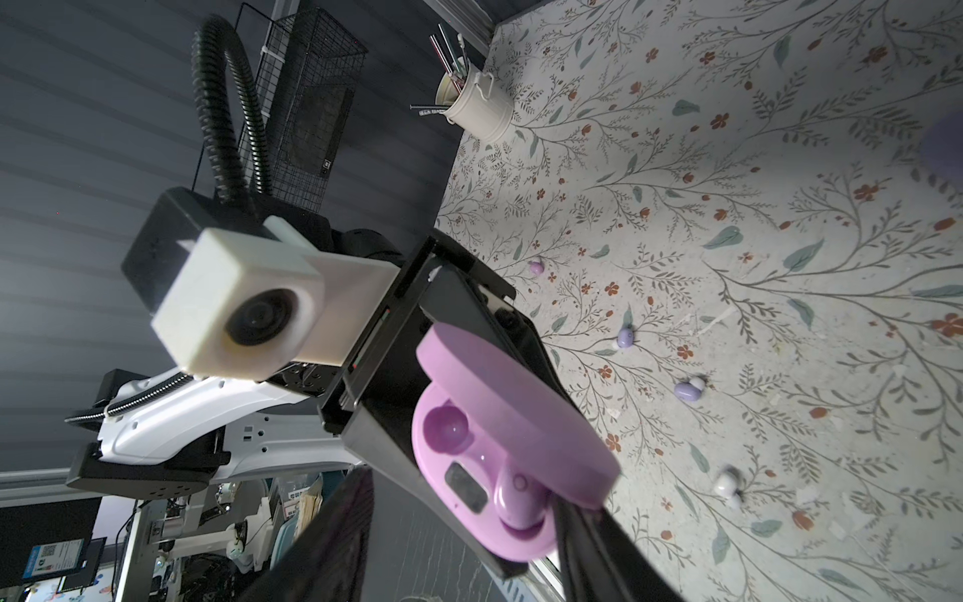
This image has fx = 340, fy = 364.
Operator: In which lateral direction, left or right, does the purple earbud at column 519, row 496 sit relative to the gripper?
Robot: right
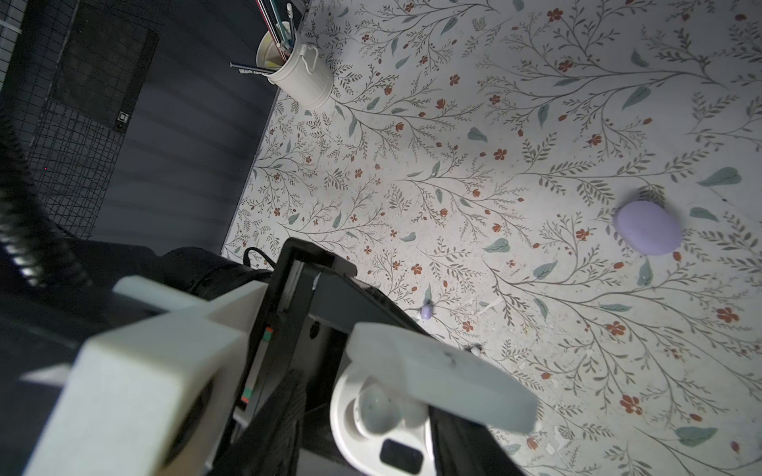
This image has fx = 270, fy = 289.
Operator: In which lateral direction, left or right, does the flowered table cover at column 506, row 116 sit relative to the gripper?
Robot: right
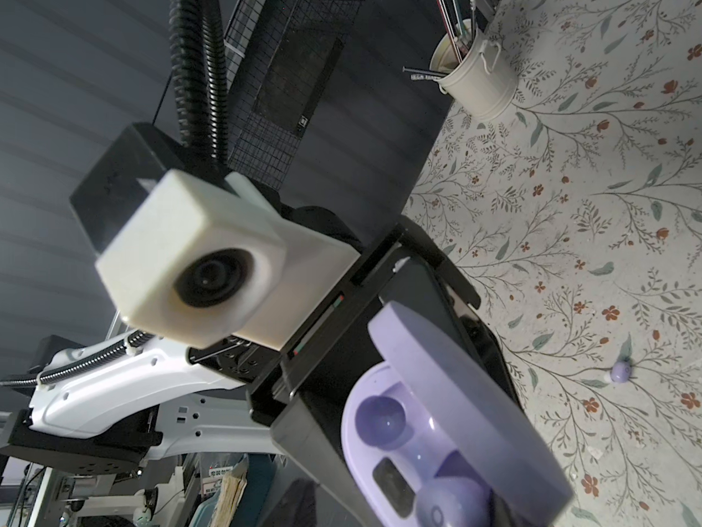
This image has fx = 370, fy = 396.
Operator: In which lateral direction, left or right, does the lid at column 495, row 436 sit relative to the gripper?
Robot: right
